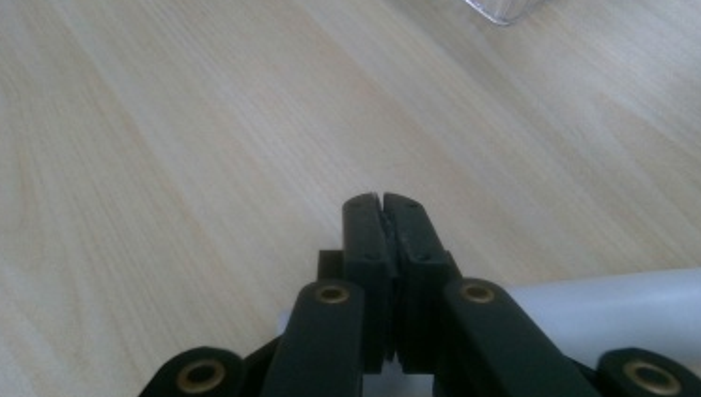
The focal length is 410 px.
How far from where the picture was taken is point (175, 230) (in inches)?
4.96

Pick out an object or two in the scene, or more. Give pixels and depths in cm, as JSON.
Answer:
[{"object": "white rod", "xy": [630, 313], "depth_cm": 9.3}]

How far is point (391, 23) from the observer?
0.548 feet

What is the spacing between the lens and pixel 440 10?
17.2cm

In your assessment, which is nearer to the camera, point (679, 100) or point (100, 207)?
point (100, 207)

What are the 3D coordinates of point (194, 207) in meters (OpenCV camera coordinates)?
(-0.050, 0.003, 0.130)

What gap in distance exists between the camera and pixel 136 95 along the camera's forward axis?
14.6cm

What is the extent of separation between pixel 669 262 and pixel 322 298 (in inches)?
4.90

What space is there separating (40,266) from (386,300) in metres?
0.108

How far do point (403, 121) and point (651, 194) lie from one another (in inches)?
3.50

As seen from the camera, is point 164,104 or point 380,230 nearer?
point 380,230

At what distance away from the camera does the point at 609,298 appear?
94 millimetres

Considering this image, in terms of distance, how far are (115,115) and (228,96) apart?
0.130ft

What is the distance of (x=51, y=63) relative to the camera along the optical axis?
5.89 inches

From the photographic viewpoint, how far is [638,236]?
0.444 feet

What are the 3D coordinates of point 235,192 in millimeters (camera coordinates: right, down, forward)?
(-38, -2, 133)

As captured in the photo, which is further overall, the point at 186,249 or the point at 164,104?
the point at 164,104

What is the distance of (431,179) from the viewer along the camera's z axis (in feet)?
0.456
